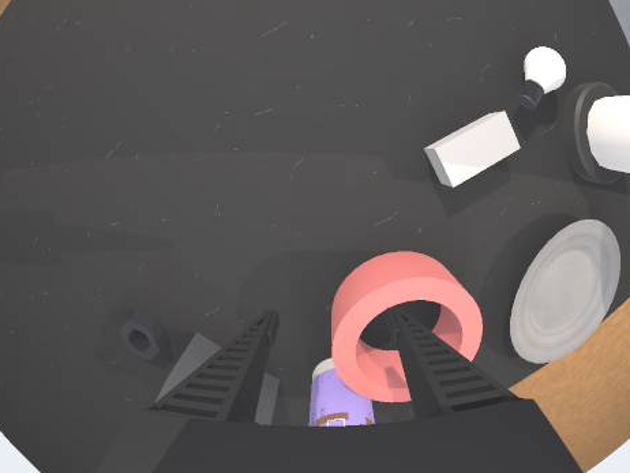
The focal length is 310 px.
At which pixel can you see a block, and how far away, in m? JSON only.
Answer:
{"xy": [472, 149], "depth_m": 0.177}

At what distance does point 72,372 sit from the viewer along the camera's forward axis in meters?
0.29

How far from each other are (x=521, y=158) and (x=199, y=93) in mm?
248

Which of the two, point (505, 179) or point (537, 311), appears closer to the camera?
point (505, 179)

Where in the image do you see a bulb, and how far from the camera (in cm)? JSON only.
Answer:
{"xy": [540, 75], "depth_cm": 15.4}

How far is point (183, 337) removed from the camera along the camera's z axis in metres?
0.25

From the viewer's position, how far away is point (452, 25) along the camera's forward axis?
17.3cm

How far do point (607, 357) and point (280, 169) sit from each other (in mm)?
2586

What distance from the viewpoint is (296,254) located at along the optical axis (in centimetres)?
22.7

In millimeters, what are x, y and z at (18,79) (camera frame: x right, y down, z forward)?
(-318, -167, 187)

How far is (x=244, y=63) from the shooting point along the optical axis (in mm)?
189

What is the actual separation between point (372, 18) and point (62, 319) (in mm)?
424

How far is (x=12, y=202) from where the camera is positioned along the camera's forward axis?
22.6 cm

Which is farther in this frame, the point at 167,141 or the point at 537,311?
the point at 537,311

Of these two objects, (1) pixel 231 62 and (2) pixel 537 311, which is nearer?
(1) pixel 231 62

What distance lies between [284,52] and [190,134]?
89mm

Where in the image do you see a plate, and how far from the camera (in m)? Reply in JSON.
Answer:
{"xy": [565, 292], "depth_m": 0.223}

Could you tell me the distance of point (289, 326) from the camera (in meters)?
0.24

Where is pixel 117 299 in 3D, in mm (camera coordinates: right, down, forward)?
(-188, 59, 248)

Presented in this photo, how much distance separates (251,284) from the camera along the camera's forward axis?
0.23 m
